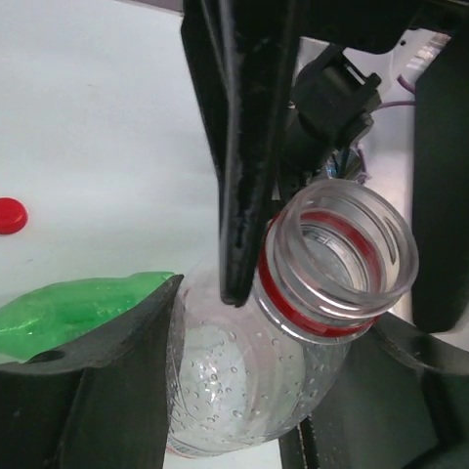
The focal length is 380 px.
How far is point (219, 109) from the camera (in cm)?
9.3
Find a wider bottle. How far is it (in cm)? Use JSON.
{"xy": [252, 366], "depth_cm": 9.7}
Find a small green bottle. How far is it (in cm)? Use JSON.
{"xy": [52, 315], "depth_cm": 27.2}
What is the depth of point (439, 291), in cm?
8.4
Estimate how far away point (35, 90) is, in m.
0.404
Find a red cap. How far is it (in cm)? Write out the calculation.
Pixel: (4, 214)
Edge pixels: (5, 197), (5, 234)
Apparent size = 234 - 197 = 37 px
Actual size ≈ 3.2 cm
Distance = focal length * actual size / apparent size = 380 * 3.2 / 37 = 32.9 cm
